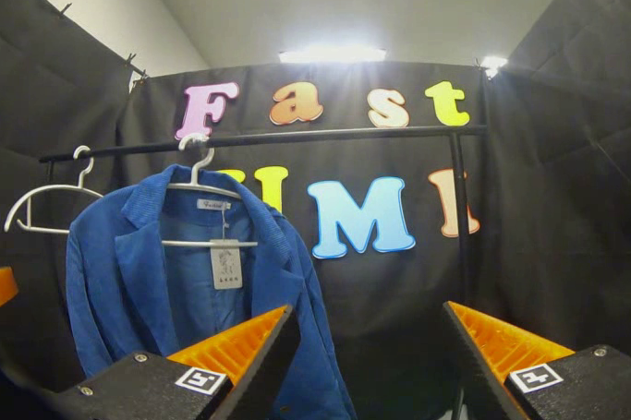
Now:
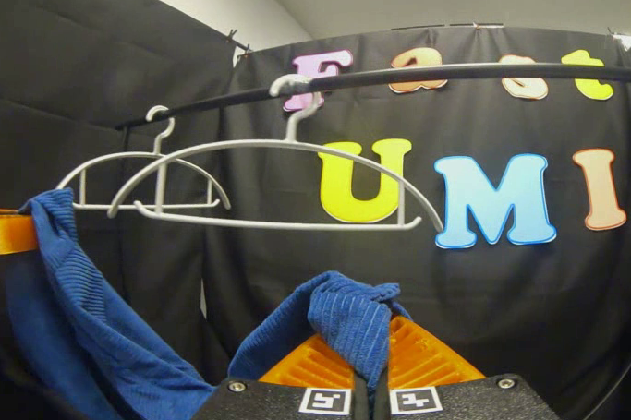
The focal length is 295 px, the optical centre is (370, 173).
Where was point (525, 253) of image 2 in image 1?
[390, 259]
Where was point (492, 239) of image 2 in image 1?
[360, 249]
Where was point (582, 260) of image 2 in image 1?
[443, 262]
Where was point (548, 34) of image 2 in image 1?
[416, 67]
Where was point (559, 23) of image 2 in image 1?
[435, 48]
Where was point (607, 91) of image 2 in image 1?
[464, 118]
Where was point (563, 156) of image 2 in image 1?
[419, 177]
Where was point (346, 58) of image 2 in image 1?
[234, 90]
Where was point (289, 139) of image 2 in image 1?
[194, 181]
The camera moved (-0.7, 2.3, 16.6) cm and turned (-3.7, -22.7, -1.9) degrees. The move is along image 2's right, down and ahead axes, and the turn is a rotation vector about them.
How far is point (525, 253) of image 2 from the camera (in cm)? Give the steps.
Same point in image 1: (390, 259)
Lens distortion: too large to triangulate
Depth by eye ≈ 75.6 cm
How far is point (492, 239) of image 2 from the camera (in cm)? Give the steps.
Same point in image 1: (360, 249)
Lens distortion: too large to triangulate
Depth by eye ≈ 79.5 cm
